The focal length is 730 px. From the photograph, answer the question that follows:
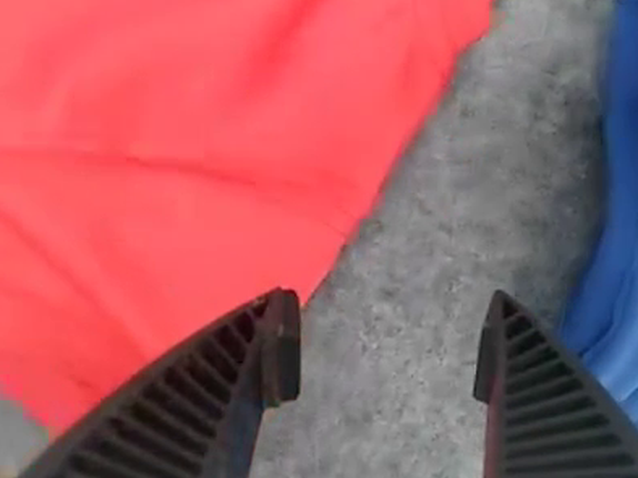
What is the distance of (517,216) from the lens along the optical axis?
0.244 m

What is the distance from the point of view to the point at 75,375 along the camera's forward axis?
0.241m

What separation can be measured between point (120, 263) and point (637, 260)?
15.7 centimetres

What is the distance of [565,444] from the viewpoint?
94mm

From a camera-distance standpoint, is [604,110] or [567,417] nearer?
[567,417]

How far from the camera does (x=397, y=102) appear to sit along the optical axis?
0.230 meters

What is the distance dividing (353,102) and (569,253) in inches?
3.60

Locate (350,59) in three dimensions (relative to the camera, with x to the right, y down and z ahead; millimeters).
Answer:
(10, -56, 226)

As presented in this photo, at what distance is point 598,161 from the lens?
0.242 m

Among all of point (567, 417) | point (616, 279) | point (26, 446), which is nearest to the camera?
point (567, 417)

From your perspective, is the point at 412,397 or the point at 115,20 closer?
the point at 115,20

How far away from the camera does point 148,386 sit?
0.342ft

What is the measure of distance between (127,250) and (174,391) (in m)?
0.136

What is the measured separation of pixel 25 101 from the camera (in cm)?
21.9

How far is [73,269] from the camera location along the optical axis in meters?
0.233

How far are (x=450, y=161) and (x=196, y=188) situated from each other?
0.083 metres

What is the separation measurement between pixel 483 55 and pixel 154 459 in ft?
0.582

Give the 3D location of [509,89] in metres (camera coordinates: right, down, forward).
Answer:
(0.062, -0.049, 0.233)

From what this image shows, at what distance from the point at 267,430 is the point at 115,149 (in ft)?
0.348

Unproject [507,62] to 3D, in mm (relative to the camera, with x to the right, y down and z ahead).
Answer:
(61, -57, 231)

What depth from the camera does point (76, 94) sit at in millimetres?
220

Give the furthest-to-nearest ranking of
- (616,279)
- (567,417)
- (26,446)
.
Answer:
(26,446), (616,279), (567,417)
